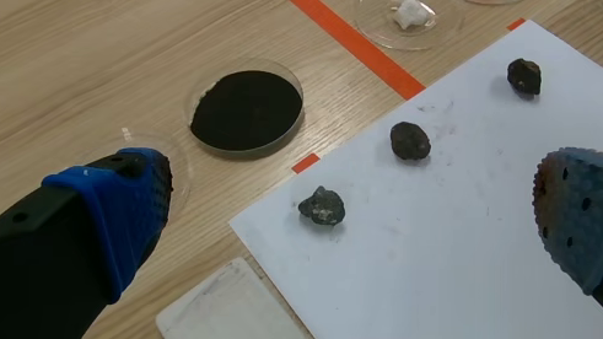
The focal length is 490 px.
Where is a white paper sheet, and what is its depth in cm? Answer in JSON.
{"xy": [435, 299], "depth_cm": 28.0}
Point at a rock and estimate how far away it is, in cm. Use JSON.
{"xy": [323, 206], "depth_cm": 30.0}
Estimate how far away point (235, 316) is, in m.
0.269
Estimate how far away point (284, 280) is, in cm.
29.2
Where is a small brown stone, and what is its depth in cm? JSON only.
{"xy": [525, 80], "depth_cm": 34.9}
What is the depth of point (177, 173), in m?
0.339
